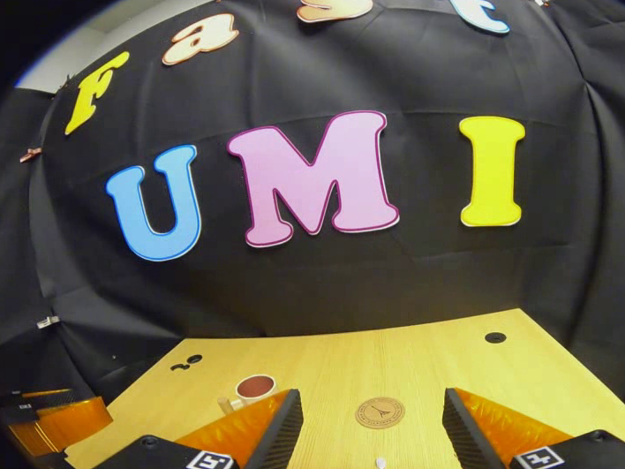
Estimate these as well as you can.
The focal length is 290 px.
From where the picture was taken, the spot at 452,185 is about 22 inches away.
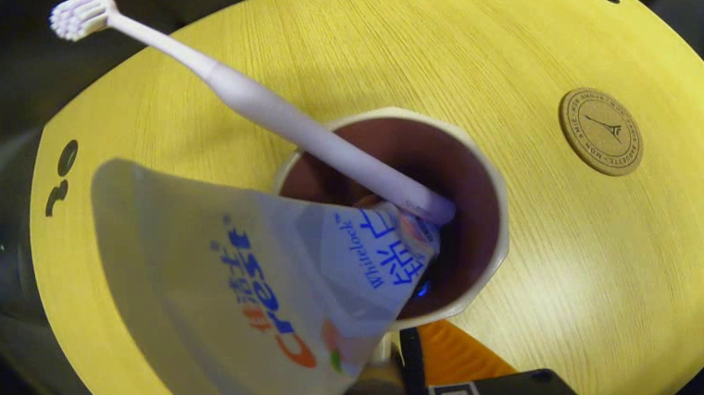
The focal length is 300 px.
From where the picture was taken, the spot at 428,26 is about 9 inches away.
